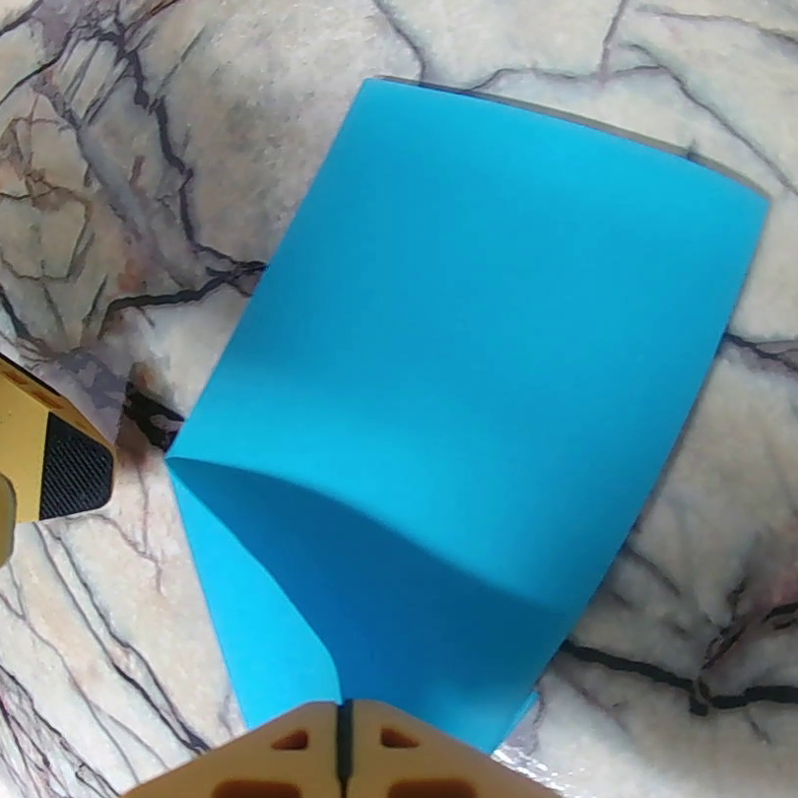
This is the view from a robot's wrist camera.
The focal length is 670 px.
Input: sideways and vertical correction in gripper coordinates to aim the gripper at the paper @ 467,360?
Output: 2.1 cm right, then 3.2 cm up
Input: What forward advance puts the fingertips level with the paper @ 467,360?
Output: approx. 5.9 cm
